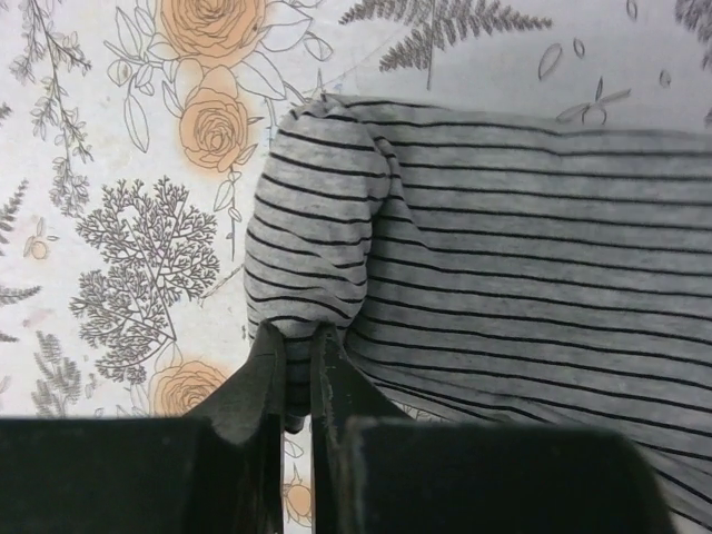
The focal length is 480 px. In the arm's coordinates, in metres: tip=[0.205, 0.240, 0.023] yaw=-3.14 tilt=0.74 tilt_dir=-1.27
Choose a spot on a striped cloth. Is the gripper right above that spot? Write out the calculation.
Striped cloth: at (525, 255)
Spot straight below the gripper: (316, 314)
Error right in the image ~ 0.065 m
Error up in the image ~ 0.025 m
Image right, in the arm's axes = (cos(yaw), sin(yaw)) = (cos(-3.14), sin(-3.14)) = (-1.000, -0.002)
Image up, in the arm's axes = (-sin(yaw), cos(yaw)) = (0.002, -1.000)
Move = error right * image right + error up * image up = 0.065 * (-1.000, -0.002) + 0.025 * (0.002, -1.000) = (-0.065, -0.025) m
Target = tip + move = (0.205, 0.240) + (-0.065, -0.025) = (0.140, 0.215) m
Distance to move = sqrt((-0.065)**2 + (-0.025)**2) = 0.070 m
Lined up (within 0.02 m)? 0.070 >= 0.02, so no
